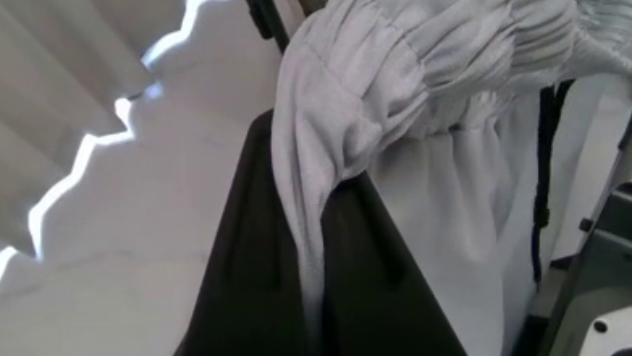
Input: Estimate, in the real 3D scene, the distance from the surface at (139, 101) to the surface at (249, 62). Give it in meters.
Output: roughly 0.36 m
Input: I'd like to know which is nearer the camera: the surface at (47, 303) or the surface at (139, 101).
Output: The surface at (47, 303), by the look of it.
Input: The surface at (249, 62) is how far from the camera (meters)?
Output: The depth is 1.52 m.
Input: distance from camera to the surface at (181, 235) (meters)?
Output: Looks like 1.30 m.
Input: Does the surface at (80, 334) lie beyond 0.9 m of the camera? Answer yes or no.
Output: yes
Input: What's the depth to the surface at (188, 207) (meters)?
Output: Approximately 1.33 m.
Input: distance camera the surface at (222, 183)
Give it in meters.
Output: The surface at (222, 183) sits about 1.33 m away.
